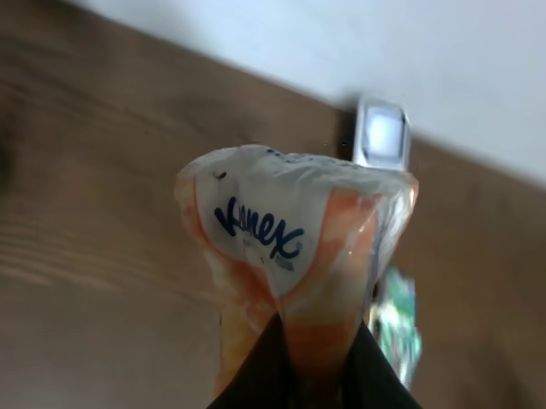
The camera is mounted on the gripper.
Depth-wise, of the spot at <504, 366> and the spot at <540, 191>, the nearer is the spot at <504, 366>.
The spot at <438, 124> lies at roughly 610mm from the camera.
Weighing the spot at <291, 310> against the spot at <11, 23> for camera distance, the nearer is the spot at <291, 310>.
